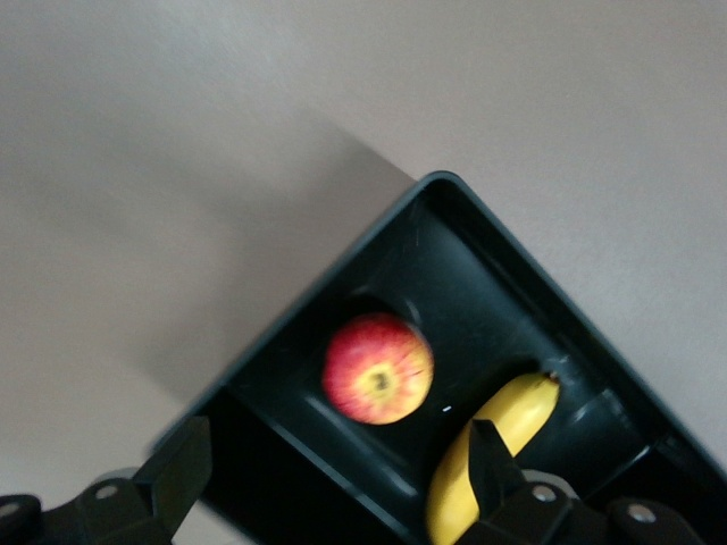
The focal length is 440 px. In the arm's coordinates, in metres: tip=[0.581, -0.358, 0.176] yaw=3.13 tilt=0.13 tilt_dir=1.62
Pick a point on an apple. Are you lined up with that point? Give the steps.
Apple: pixel (379, 362)
Going straight down, the gripper lands at: (349, 329)
Offset right in the image ~ 0.019 m
Offset up in the image ~ -0.017 m
Image right, in the arm's axes = (cos(yaw), sin(yaw)) = (cos(3.13), sin(3.13)) = (-1.000, 0.012)
Image up, in the arm's axes = (-sin(yaw), cos(yaw)) = (-0.012, -1.000)
Move = offset right * image right + offset up * image up = 0.019 * (-1.000, 0.012) + (-0.017) * (-0.012, -1.000) = (-0.019, 0.017) m
New position = tip + move = (0.581, -0.358) + (-0.019, 0.017) = (0.562, -0.341) m
Length of the move = sqrt((-0.019)**2 + 0.017**2) = 0.025 m
Lined up (within 0.02 m)? 0.025 >= 0.02, so no
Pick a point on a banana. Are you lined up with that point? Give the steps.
Banana: pixel (524, 403)
Going straight down, the gripper lands at: (349, 329)
Offset right in the image ~ 0.126 m
Offset up in the image ~ -0.068 m
Image right, in the arm's axes = (cos(yaw), sin(yaw)) = (cos(3.13), sin(3.13)) = (-1.000, 0.012)
Image up, in the arm's axes = (-sin(yaw), cos(yaw)) = (-0.012, -1.000)
Move = offset right * image right + offset up * image up = 0.126 * (-1.000, 0.012) + (-0.068) * (-0.012, -1.000) = (-0.125, 0.070) m
New position = tip + move = (0.581, -0.358) + (-0.125, 0.070) = (0.456, -0.288) m
Length of the move = sqrt((-0.125)**2 + 0.070**2) = 0.143 m
Lined up (within 0.02 m)? 0.143 >= 0.02, so no
